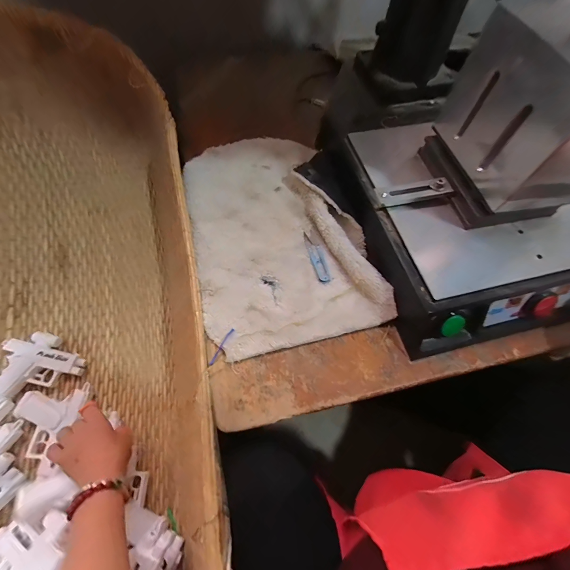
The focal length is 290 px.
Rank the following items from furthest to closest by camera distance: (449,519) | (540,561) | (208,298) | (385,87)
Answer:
(385,87)
(208,298)
(449,519)
(540,561)

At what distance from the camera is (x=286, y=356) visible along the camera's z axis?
0.411 m

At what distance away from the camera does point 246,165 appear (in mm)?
579

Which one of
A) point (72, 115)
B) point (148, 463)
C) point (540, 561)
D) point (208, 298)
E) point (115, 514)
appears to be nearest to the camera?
point (540, 561)

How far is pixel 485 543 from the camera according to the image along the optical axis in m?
0.211

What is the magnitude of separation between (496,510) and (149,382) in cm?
52.8

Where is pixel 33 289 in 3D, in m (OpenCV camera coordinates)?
(-0.520, 0.009, 0.597)

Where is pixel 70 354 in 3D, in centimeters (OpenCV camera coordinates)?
(-40.3, 13.1, 54.4)

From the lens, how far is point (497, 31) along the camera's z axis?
336mm

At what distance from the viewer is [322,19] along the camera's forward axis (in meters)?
0.848

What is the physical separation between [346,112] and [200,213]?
0.355 m

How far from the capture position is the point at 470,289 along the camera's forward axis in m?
0.424

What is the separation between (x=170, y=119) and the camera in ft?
1.739

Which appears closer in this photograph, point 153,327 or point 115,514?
point 115,514

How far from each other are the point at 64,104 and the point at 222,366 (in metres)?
0.668

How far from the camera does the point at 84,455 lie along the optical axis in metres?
0.386

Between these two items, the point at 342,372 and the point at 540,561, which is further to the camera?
the point at 342,372

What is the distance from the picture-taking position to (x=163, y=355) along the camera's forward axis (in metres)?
0.559

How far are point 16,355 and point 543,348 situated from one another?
887mm

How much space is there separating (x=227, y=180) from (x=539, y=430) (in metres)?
0.804

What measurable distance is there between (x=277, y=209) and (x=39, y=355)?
51.0cm

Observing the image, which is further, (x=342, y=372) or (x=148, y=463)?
(x=148, y=463)

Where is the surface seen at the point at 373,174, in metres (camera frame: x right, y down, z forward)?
(0.143, -0.179, 0.467)
